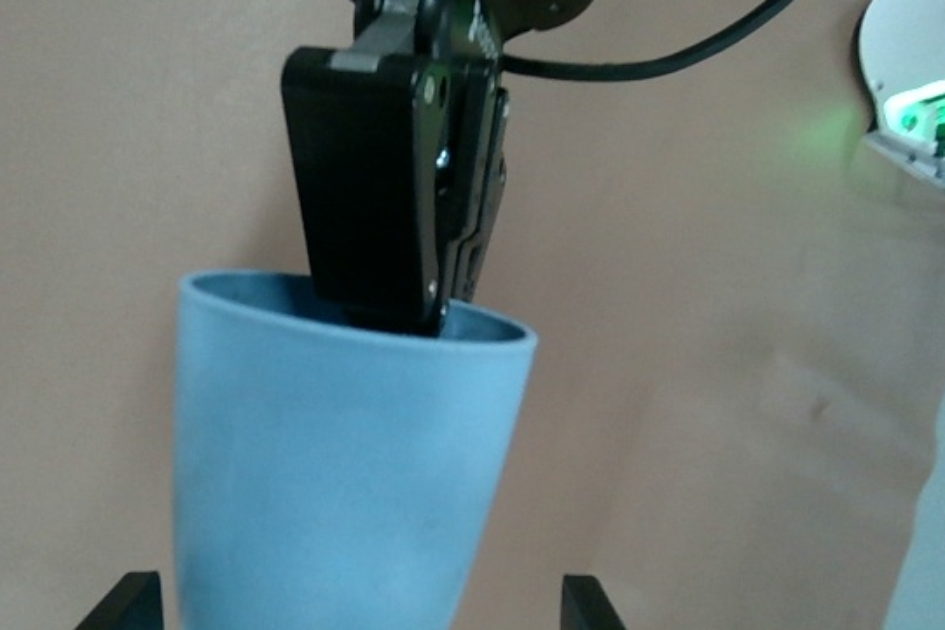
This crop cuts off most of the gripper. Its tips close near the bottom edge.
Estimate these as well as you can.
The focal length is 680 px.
> Is the cup at <341, 449> at a distance of less than 90 millimetres from the tips of the gripper fingers?
yes
